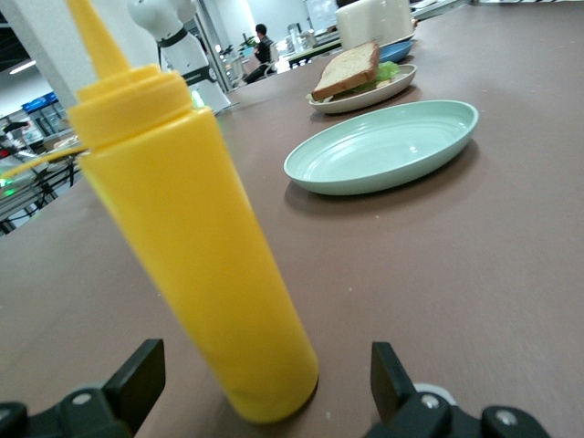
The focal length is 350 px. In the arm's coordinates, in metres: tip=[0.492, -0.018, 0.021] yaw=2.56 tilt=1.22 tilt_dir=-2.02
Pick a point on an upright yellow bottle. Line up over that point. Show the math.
Upright yellow bottle: at (188, 236)
Going straight down, the gripper lands at: (270, 349)
Gap right in the picture: about 0.003 m
Gap up in the picture: about -0.019 m (as if seen from straight overhead; perspective puts the point's pixel above the landing spot)
Picture right, in the arm's axes = (cos(yaw), sin(yaw)) = (cos(2.56), sin(2.56)) = (-0.836, 0.549)
Picture up, in the arm's axes = (-sin(yaw), cos(yaw)) = (-0.549, -0.836)
Move = gap right * picture right + gap up * picture up = 0.003 * (-0.836, 0.549) + (-0.019) * (-0.549, -0.836) = (0.008, 0.018) m
Target = tip + move = (0.492, -0.018) + (0.008, 0.018) = (0.500, 0.000) m
Length of the move = sqrt(0.008^2 + 0.018^2) = 0.01970 m
Lined up already (within 0.02 m)? 0.01970 < 0.02, so yes
